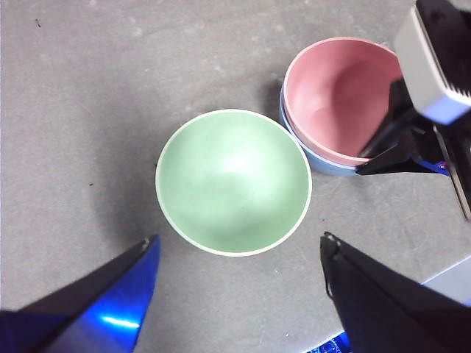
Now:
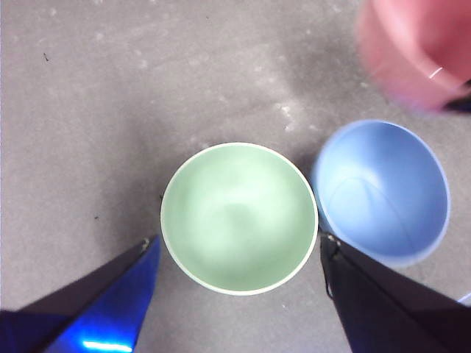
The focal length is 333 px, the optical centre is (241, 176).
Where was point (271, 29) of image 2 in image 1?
out of view
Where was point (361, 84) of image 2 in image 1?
hidden
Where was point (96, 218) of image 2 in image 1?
[90, 184]
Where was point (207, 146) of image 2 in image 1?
[200, 114]
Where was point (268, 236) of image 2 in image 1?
[263, 203]
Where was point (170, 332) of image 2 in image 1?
[165, 295]
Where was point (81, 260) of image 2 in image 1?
[76, 225]
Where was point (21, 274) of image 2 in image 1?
[17, 238]
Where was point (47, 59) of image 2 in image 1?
[39, 25]
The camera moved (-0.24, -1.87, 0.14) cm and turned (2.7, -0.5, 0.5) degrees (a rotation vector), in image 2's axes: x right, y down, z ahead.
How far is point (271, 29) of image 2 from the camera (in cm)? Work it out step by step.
In image 1: out of view, so can't triangulate
Estimated depth: about 52.8 cm
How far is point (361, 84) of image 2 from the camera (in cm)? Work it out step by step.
In image 1: hidden, so can't triangulate
Estimated depth: about 49.6 cm
